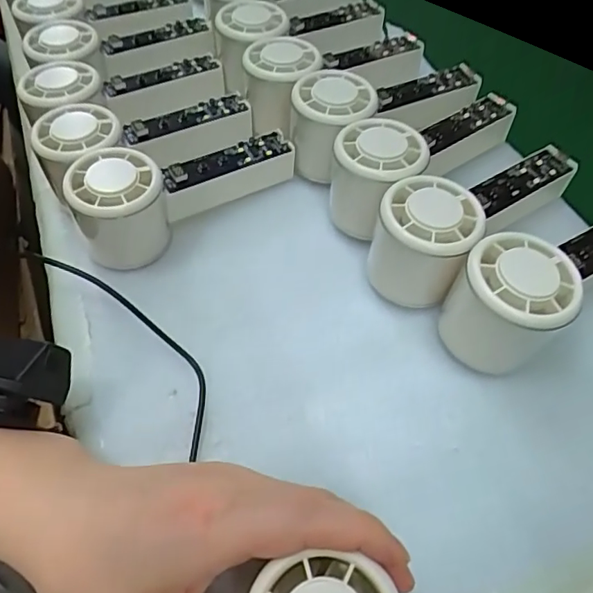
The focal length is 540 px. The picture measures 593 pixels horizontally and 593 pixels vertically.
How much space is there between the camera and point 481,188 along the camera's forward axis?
0.333 m

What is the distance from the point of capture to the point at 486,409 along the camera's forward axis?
0.945 feet

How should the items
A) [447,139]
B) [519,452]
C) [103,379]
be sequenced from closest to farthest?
[519,452] → [103,379] → [447,139]

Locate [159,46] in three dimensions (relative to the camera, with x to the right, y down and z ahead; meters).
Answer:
(-0.111, -0.202, 0.434)

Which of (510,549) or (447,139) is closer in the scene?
(510,549)

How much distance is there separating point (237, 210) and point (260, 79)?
0.098 metres

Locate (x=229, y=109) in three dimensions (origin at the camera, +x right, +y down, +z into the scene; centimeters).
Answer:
(-4.9, -13.8, 39.8)

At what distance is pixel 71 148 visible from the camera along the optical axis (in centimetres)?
33.9

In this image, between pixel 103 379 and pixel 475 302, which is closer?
pixel 475 302

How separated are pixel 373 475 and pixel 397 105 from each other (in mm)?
253

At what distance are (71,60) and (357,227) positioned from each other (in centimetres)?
24.8

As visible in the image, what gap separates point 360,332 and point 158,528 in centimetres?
16.4

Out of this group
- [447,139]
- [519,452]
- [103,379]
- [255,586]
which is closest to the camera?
[255,586]

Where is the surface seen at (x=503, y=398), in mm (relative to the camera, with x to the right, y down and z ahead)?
(111, 55, 288)

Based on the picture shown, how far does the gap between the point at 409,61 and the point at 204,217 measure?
8.27 inches

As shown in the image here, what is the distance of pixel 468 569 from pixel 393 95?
299 millimetres

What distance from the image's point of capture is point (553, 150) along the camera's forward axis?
35.6 centimetres

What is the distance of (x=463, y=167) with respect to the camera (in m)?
0.394

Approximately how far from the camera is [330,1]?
467 millimetres

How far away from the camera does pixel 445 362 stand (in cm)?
30.5

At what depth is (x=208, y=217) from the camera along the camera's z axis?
376mm

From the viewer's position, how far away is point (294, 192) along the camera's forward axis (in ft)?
1.262

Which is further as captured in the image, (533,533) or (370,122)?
(370,122)
